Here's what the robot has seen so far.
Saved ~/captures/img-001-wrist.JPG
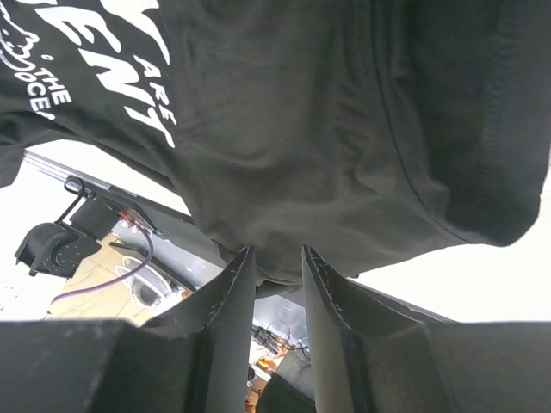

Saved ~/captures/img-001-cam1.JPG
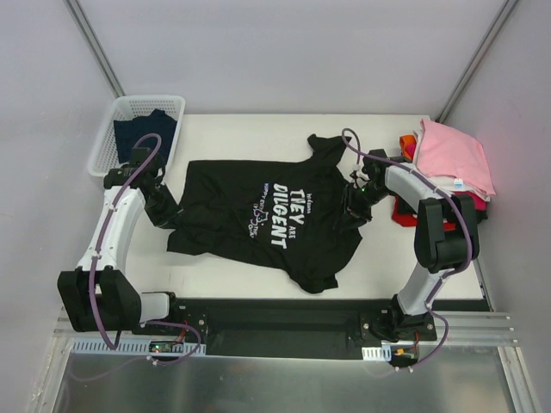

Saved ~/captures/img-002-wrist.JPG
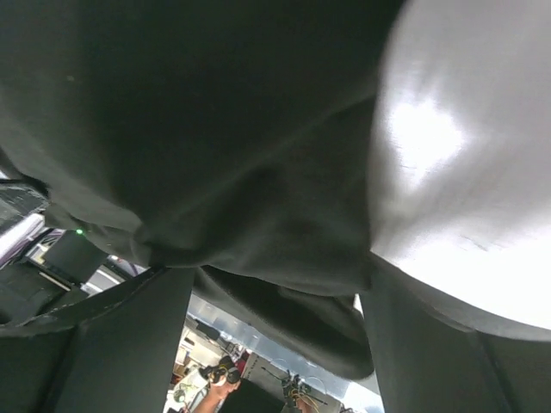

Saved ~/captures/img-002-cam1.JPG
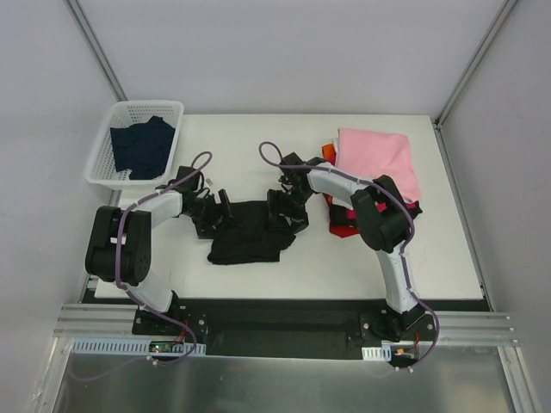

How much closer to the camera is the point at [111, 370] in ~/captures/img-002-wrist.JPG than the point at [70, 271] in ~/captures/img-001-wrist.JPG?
41.8 centimetres

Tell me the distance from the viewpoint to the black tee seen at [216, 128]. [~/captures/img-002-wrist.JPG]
9.7 centimetres

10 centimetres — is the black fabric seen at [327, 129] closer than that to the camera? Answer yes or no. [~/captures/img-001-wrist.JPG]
no

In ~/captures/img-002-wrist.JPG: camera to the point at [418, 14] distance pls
6.1 centimetres

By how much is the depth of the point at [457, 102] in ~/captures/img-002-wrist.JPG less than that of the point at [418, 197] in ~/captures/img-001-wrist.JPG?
9.7 centimetres

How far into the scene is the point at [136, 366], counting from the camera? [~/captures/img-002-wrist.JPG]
9.9 centimetres

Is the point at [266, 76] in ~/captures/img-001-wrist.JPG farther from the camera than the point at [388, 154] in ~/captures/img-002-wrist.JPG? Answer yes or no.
yes

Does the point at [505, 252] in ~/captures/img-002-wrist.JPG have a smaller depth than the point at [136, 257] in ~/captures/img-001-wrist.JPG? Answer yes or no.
yes

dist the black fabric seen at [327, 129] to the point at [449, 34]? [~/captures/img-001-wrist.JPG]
6.8 centimetres

